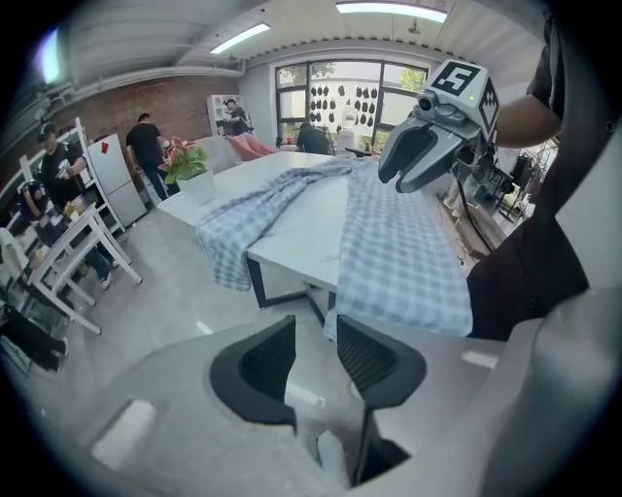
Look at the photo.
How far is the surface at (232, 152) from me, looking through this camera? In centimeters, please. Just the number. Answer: 128
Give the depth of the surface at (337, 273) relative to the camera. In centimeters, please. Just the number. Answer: 16
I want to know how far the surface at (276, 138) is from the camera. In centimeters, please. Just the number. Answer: 350
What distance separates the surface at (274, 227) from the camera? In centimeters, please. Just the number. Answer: 23
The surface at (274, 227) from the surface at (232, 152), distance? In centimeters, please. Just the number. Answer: 161
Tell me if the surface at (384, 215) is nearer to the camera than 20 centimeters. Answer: no
